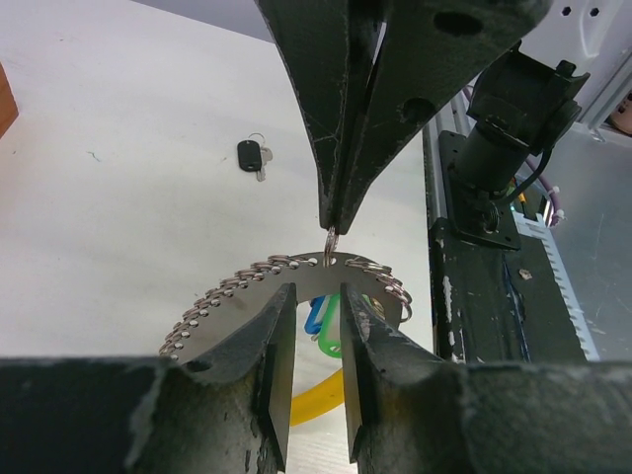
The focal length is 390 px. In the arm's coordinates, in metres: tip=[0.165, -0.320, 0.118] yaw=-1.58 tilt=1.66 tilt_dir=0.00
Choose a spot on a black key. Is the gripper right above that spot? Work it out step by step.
Black key: at (249, 150)
Spot straight below the gripper: (315, 286)
Error right in the picture ≈ -0.047 m
Error up in the picture ≈ 0.238 m
Picture right, in the arm's axes = (cos(yaw), sin(yaw)) = (cos(-1.58), sin(-1.58)) = (-0.009, -1.000)
Picture up, in the arm's axes = (-sin(yaw), cos(yaw)) = (1.000, -0.009)
Move = error right × picture right + error up × picture up = -0.047 × (-0.009, -1.000) + 0.238 × (1.000, -0.009) = (0.238, 0.045) m
Goal = tip + move = (0.165, -0.320) + (0.238, 0.045) = (0.403, -0.275) m
Length of the move = √(0.238² + 0.045²) = 0.242 m
Lined up (within 0.02 m)? 0.242 ≥ 0.02, so no
